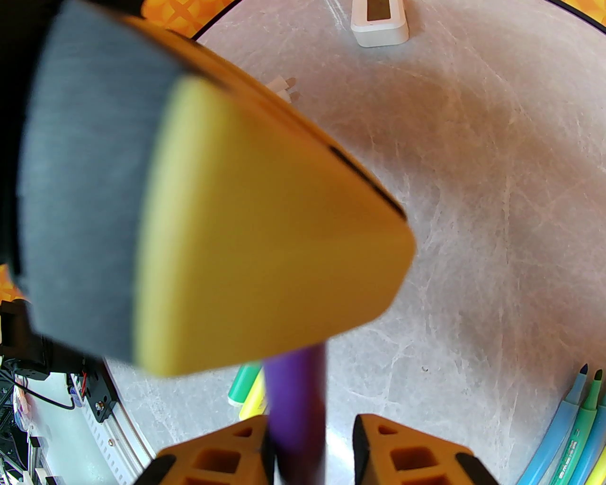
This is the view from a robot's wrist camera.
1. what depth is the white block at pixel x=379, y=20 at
around 0.229 m
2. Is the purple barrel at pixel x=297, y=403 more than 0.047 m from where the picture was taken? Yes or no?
yes
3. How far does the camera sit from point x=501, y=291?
around 0.169 m
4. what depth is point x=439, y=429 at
around 0.164 m
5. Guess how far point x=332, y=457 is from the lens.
around 0.187 m
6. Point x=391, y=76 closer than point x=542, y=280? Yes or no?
no
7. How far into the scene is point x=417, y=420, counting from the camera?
around 0.172 m
